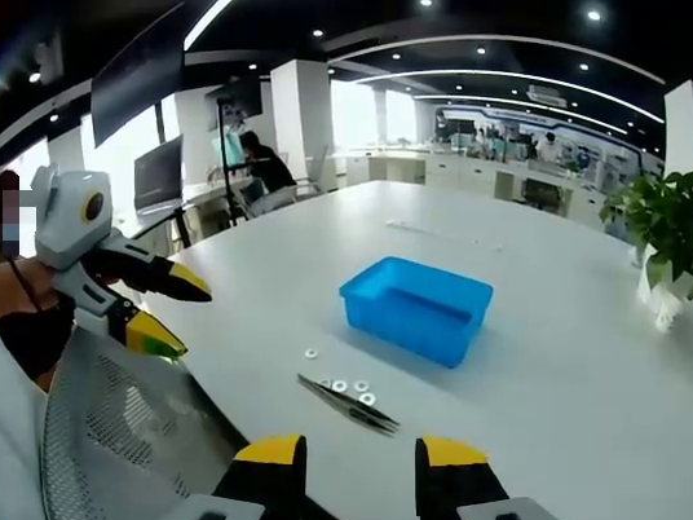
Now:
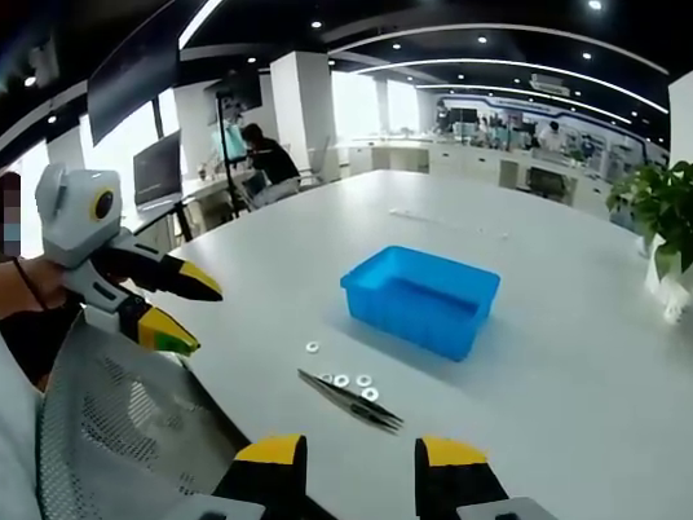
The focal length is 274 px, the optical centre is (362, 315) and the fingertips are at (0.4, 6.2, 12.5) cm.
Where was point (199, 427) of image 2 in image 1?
[197, 430]
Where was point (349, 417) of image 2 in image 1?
[347, 420]
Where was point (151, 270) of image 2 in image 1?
[142, 272]
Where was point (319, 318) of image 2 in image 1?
[318, 326]
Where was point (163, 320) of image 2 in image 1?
[151, 324]
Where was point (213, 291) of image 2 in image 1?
[203, 292]
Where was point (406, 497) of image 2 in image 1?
[406, 497]
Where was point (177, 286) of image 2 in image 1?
[167, 288]
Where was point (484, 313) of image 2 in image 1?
[477, 322]
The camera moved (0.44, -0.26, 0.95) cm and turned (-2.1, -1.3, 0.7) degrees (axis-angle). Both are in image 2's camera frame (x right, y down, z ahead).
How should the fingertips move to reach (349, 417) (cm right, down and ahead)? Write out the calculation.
In image 1: (347, 420)
Lens distortion: small
Corrected for the turn = (347, 420) rotated by (2.1, 1.3, -0.7) degrees = (355, 409)
Disparity in y = 409 - 417 = -8 px, too small to triangulate
Depth by eye ~ 23.8 cm
Right of the camera ~ -1.2 cm
Down from the camera ~ 9.3 cm
Offset = (right, down, depth) - fingertips = (-1.2, 9.3, 23.8) - (0.4, 6.2, 12.5) = (-1.6, 3.1, 11.3) cm
Between the fingers? no
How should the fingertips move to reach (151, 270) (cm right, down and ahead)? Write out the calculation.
In image 1: (142, 272)
Lens distortion: too large to triangulate
Depth by eye ~ 18.7 cm
Right of the camera ~ -18.6 cm
Down from the camera ~ -3.9 cm
Offset = (right, down, depth) - fingertips = (-18.6, -3.9, 18.7) - (0.4, 6.2, 12.5) = (-19.0, -10.1, 6.2) cm
Between the fingers? no
